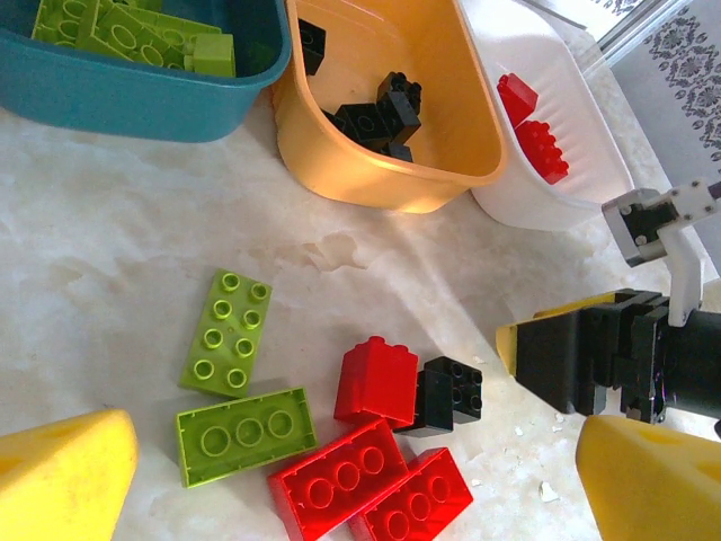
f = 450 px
Which direction, left or right, do you sweep the lime green lego located at (229, 438) to get it closer to the gripper, as the camera sees it?
Answer: right
Panning which way, left or right, would carry the lime green lego located at (229, 438) out of view before it ever reaches the centre?
Answer: right
